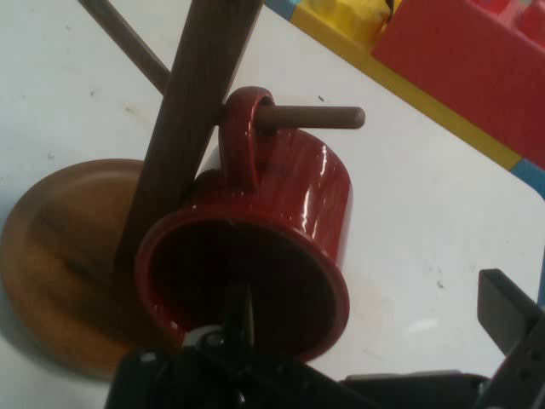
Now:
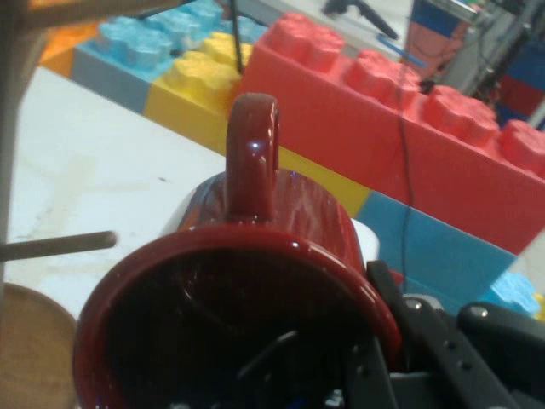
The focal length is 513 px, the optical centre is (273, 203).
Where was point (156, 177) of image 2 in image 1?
[316, 95]
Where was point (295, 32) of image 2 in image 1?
out of view
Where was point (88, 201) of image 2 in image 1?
hidden
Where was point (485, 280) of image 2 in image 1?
out of view
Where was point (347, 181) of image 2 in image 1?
[494, 143]
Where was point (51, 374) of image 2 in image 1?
hidden
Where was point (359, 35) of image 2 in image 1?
out of view
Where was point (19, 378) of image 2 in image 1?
hidden
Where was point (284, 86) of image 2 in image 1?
[447, 23]
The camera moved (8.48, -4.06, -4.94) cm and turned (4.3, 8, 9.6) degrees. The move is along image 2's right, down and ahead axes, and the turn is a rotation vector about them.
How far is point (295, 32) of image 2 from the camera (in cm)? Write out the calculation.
In image 1: out of view, so can't triangulate
Depth by eye ~ 83.9 cm
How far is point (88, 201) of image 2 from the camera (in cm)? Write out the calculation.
In image 1: hidden, so can't triangulate
Depth by eye ~ 52.0 cm
